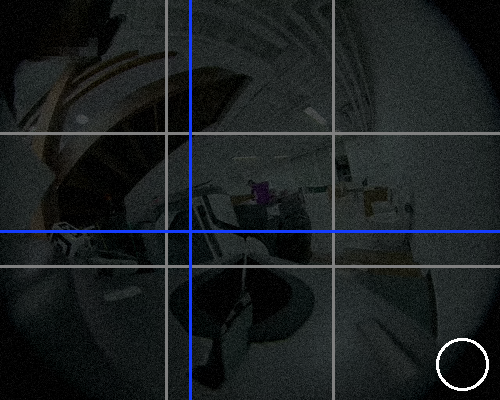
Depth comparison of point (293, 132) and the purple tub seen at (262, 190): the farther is point (293, 132).
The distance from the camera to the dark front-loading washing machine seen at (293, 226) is 1.000 m.
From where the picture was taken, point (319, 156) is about 4.808 m away.
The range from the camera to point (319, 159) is 4.838 m.
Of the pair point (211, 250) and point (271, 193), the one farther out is point (271, 193).
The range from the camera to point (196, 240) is 0.622 m.
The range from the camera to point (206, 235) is 0.672 m.
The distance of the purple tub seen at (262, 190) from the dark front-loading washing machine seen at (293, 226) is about 0.421 m.
